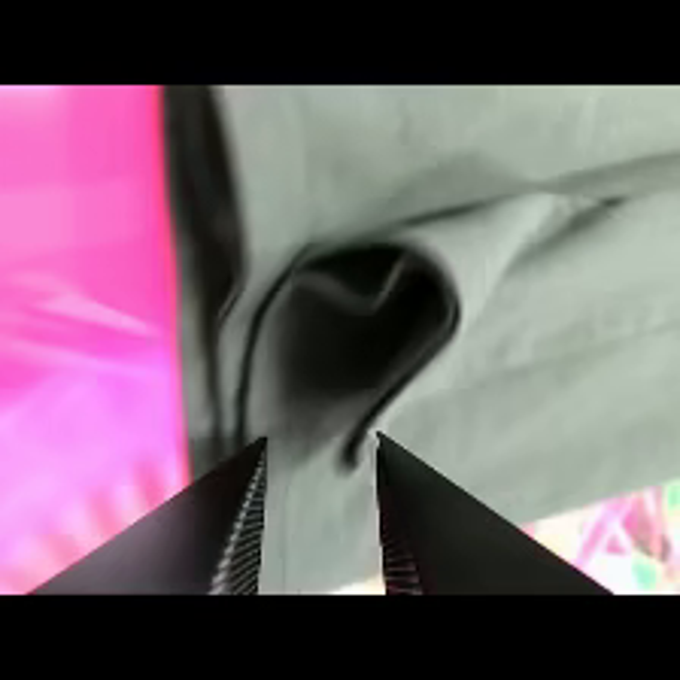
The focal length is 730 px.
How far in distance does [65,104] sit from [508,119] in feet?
0.47

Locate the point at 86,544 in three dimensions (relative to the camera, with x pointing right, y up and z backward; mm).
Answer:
(-63, -53, -199)

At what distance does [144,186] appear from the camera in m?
0.18

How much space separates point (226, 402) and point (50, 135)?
86 mm

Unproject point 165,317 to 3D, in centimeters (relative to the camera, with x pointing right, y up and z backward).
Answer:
(-4.1, 0.9, -19.6)

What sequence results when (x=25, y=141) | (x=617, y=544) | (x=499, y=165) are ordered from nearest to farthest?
(x=25, y=141), (x=499, y=165), (x=617, y=544)

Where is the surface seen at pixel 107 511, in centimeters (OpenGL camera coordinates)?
(-5.8, -4.4, -20.1)

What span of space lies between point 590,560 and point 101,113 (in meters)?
0.30

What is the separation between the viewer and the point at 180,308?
0.20 meters

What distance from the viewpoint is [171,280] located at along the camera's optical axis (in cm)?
19.4

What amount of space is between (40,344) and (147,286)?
0.03 metres

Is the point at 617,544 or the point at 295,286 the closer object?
the point at 295,286

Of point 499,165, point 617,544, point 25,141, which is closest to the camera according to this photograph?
point 25,141

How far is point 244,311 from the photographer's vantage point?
0.21m

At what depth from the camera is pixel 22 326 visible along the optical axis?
0.581 feet

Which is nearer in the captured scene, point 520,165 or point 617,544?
point 520,165

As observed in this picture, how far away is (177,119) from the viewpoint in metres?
0.18

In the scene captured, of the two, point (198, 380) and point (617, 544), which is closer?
point (198, 380)

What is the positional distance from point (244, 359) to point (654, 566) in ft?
0.96

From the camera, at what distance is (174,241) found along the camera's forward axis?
0.19 m

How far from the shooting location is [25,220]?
6.74 inches

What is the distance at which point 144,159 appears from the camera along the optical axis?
182mm

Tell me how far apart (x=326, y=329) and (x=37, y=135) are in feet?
0.32
